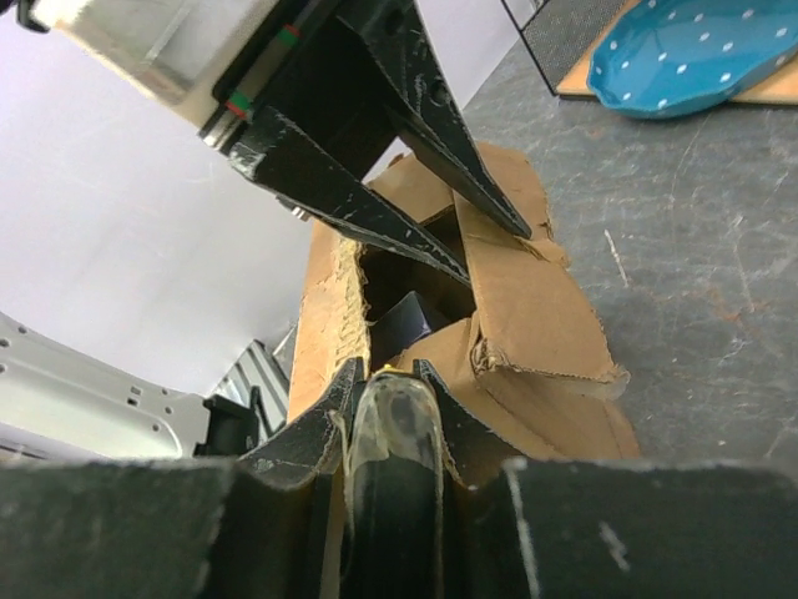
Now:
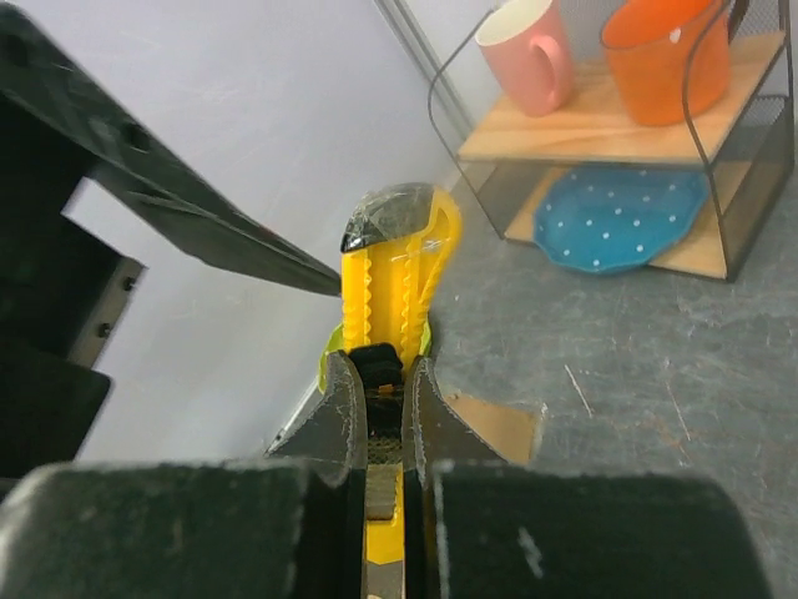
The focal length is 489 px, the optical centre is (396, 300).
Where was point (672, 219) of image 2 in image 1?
[781, 32]
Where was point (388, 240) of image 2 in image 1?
moved
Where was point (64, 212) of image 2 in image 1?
moved
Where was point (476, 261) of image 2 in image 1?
[522, 124]
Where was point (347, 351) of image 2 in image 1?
moved
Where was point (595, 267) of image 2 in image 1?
[659, 107]
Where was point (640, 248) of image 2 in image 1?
[725, 78]
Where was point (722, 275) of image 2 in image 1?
out of view
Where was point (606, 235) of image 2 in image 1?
[682, 68]
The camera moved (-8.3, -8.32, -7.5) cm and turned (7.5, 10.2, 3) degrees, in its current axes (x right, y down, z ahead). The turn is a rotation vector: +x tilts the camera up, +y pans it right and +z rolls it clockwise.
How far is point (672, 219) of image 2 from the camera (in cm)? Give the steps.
Same point in image 1: (781, 32)
Lens distortion: small
With the camera's turn undone = (781, 32) rotated by (-7.5, -10.2, -3) degrees = (629, 119)
Parallax in y = 119 - 219 = -100 px
Pixels from centre = 119 - 300 = -181 px
Depth = (focal length · move down - pixels from centre · move ahead) / parallax = (489 · (-8.32) - (-181) · (-7.5)) / (-100) = (-4068.48 - 1357.5) / (-100) = -5425.98 / (-100) = 54.3 cm
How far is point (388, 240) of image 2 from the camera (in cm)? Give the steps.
Same point in image 1: it moved, so can't triangulate
Depth by eye ≈ 13.1 cm
